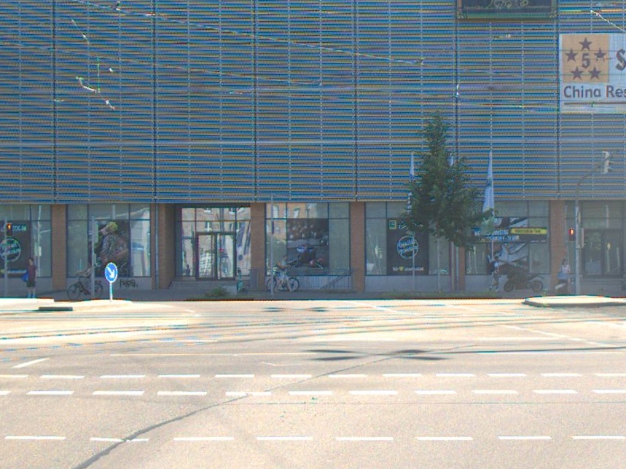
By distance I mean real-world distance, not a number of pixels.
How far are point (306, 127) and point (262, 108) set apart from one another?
8.23 ft

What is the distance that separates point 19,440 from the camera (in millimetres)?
9833

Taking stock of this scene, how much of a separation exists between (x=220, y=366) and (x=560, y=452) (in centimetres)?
743

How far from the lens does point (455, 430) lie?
411 inches

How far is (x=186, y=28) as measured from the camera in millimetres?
64055

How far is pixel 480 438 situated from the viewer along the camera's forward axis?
9.92 meters

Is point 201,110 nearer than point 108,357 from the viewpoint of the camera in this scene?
No

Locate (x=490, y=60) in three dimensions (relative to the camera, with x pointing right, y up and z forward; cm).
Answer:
(940, 886, 6218)

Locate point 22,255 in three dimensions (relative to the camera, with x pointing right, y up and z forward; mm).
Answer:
(-15575, -1106, 65143)

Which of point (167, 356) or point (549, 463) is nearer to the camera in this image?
point (549, 463)

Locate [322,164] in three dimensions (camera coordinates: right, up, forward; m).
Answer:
(0.54, 3.58, 62.97)

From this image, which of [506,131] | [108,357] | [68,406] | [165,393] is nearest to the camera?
[68,406]

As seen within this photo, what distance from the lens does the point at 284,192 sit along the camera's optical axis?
63.1 m

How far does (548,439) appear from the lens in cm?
992

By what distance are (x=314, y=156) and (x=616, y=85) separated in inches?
648

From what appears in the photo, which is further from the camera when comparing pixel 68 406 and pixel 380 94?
pixel 380 94

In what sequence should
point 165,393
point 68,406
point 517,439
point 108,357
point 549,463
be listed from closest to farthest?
point 549,463, point 517,439, point 68,406, point 165,393, point 108,357

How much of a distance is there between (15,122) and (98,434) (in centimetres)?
5696

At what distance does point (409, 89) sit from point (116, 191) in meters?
16.4

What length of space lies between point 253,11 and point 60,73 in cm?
1089

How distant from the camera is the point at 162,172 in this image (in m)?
64.0

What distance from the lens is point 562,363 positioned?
642 inches

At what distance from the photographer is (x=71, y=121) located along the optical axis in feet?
212
